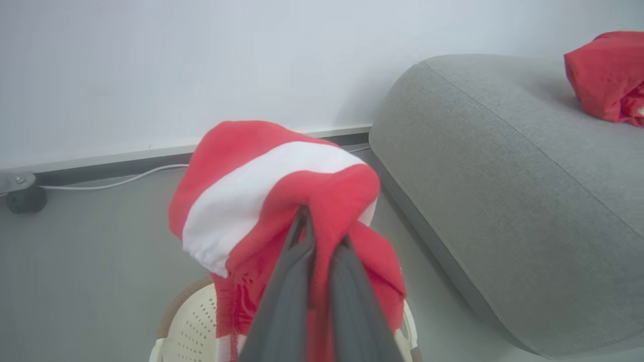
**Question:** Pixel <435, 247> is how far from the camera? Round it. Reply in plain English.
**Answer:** Pixel <435, 247> lies at roughly 51 centimetres from the camera.

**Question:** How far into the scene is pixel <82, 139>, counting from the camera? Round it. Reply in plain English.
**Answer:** Pixel <82, 139> appears at a camera distance of 49 centimetres.

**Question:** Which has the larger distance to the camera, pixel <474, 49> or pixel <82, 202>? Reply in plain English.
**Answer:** Of pixel <474, 49> and pixel <82, 202>, the one with the larger depth is pixel <474, 49>.

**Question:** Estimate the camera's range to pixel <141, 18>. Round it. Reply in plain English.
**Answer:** The camera is separated from pixel <141, 18> by 38 centimetres.

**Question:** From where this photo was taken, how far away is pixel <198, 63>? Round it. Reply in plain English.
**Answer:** Pixel <198, 63> appears at a camera distance of 47 centimetres.

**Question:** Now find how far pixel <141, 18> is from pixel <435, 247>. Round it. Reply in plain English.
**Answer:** From pixel <435, 247> to pixel <141, 18> it is 68 centimetres.

